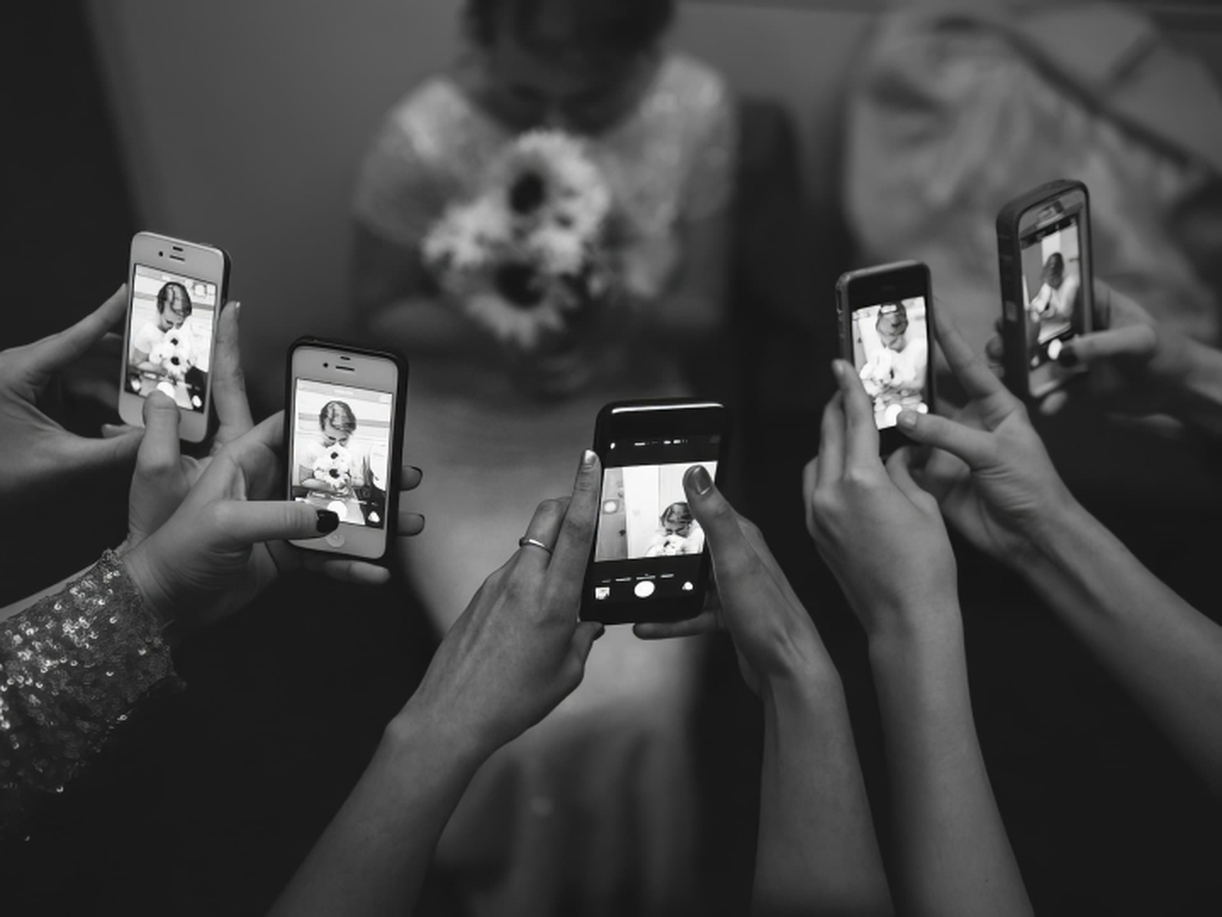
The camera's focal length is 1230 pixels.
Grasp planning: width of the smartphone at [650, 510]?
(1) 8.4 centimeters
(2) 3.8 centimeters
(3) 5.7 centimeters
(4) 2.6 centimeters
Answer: 3
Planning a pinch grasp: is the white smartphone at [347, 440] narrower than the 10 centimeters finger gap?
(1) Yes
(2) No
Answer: 1
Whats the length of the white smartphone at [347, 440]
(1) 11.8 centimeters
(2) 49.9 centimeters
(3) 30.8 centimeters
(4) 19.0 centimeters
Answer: 1
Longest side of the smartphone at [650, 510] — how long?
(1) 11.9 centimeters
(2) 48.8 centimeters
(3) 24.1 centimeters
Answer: 1
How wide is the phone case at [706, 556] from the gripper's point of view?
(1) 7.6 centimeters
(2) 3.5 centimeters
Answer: 1
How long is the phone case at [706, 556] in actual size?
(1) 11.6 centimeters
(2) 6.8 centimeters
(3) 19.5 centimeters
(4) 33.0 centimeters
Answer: 1
